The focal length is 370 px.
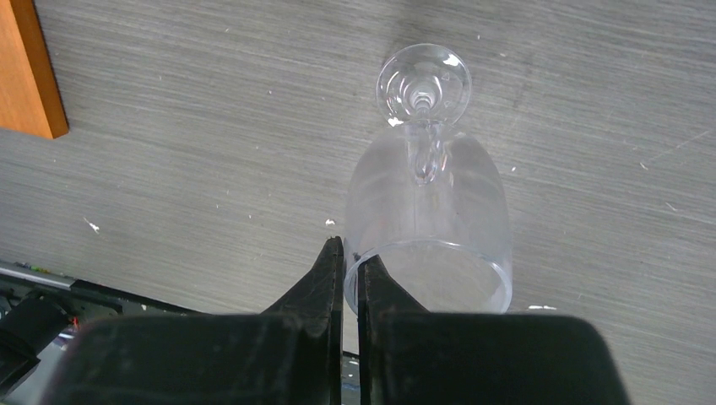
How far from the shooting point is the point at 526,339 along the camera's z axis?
1.28 inches

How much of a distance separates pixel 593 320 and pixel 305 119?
1.148 feet

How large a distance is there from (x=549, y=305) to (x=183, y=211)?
38.9 centimetres

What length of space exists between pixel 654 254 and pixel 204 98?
41.7 centimetres

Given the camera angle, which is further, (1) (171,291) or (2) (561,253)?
(1) (171,291)

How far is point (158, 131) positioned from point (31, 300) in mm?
336

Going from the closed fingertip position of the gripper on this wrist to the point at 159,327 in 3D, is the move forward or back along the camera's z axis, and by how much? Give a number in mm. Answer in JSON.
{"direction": "back", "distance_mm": 116}

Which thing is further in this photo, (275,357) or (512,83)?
(512,83)

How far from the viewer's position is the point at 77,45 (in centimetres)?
30.1

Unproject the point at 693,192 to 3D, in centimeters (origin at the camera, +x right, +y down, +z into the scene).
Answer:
(26.6, -0.9, 28.8)

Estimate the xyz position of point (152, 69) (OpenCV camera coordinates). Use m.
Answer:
(-0.173, -0.112, 0.302)

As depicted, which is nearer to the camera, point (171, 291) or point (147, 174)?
point (147, 174)

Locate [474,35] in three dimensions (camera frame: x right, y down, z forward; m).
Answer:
(0.080, -0.117, 0.253)

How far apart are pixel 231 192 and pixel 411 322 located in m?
0.35

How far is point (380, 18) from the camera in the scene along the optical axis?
0.842 ft

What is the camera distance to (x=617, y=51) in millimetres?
246

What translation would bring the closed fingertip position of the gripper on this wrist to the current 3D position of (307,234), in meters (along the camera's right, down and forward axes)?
(-0.050, 0.014, 0.220)

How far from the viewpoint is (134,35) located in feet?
0.95

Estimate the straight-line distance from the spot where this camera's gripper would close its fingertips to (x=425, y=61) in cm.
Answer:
17.6

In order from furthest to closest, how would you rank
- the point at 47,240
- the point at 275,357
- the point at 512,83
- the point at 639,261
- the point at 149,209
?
the point at 47,240 → the point at 149,209 → the point at 639,261 → the point at 512,83 → the point at 275,357

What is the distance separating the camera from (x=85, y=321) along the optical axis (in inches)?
19.34

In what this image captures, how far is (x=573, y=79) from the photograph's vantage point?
0.26m

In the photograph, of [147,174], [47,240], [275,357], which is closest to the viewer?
[275,357]

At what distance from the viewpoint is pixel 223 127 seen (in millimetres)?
321

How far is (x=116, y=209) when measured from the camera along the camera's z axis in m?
0.39

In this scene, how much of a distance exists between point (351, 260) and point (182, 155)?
0.29 metres

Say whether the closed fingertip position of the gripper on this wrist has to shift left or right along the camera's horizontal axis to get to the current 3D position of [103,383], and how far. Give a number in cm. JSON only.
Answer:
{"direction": "left", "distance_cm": 1.8}
